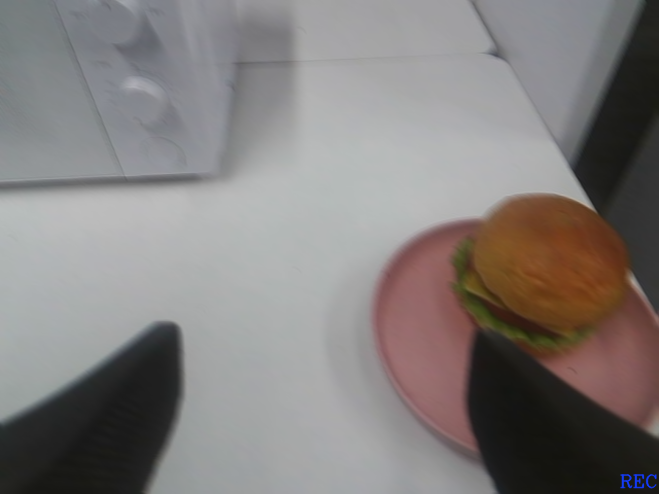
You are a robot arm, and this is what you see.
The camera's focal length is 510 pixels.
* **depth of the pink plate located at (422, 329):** 403 millimetres.
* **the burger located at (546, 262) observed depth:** 336 millimetres.
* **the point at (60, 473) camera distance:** 66 millimetres.
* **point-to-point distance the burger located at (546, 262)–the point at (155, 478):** 288 millimetres.
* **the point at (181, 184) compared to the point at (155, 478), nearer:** The point at (155, 478).
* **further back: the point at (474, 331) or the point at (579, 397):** The point at (474, 331).
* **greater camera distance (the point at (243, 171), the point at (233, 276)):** The point at (243, 171).
